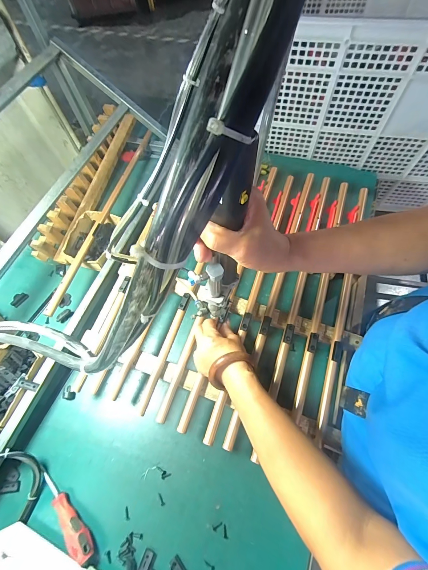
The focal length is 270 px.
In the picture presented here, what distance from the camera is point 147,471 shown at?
0.473m

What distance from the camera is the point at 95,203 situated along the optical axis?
0.706m

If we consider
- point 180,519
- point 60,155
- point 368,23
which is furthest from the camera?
point 60,155

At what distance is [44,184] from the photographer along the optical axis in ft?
3.030

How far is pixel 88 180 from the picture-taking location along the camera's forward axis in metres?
0.731

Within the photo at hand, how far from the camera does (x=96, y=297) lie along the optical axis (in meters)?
0.548

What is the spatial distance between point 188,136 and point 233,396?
39.1cm

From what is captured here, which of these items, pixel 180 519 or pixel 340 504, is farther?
pixel 180 519

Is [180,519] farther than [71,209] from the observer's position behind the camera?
No

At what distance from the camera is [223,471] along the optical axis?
47.0 cm

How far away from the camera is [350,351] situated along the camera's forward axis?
1.644 ft

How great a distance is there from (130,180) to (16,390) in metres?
0.579

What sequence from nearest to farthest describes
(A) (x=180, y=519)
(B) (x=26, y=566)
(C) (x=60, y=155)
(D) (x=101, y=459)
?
(B) (x=26, y=566) < (A) (x=180, y=519) < (D) (x=101, y=459) < (C) (x=60, y=155)

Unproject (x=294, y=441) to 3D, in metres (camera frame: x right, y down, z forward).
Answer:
(0.096, 0.188, 0.327)

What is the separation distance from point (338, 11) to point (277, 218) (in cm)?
100.7

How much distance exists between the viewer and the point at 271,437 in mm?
336

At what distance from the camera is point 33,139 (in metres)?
0.857

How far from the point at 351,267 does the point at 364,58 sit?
0.597m

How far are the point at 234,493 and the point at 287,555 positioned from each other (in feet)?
0.367

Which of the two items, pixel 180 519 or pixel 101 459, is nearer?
pixel 180 519

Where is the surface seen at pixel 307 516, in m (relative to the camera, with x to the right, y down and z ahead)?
(0.092, 0.228, 0.268)

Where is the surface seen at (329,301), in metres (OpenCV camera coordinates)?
(0.244, 0.035, 0.574)

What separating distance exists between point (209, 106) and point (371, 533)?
1.149 ft
